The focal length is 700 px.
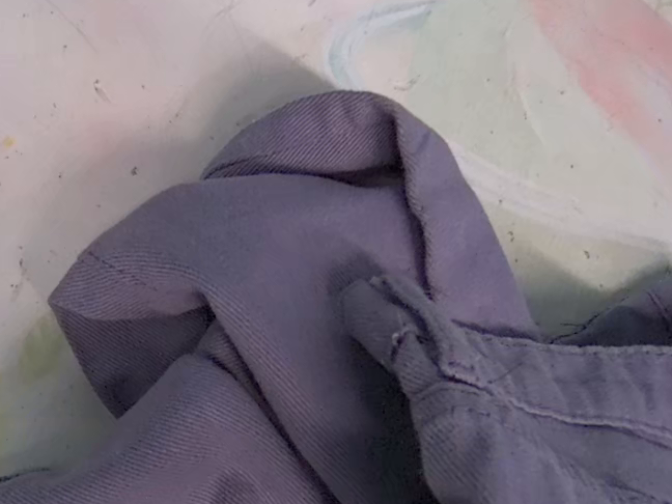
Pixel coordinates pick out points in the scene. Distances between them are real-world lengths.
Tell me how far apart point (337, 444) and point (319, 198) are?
8.3 cm

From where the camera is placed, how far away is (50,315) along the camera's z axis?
24.9 centimetres

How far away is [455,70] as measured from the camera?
383 millimetres

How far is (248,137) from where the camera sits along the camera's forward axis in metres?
0.275

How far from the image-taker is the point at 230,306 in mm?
208

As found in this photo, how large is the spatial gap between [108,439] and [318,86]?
0.635ft

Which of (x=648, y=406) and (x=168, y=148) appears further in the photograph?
(x=168, y=148)

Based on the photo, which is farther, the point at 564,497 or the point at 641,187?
the point at 641,187

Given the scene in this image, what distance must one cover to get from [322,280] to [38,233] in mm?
113

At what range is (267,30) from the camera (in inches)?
13.29

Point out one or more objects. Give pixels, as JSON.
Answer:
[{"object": "fabric", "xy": [410, 476]}]

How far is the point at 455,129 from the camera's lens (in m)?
0.371

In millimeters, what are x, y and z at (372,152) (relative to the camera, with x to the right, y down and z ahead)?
(10, -31, 278)

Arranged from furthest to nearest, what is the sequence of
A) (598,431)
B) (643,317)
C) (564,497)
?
(643,317), (598,431), (564,497)

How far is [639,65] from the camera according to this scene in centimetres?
44.2

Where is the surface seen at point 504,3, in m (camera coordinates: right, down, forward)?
(0.075, -0.110, 0.410)

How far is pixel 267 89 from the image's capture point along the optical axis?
1.076 feet

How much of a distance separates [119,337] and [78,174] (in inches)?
2.96
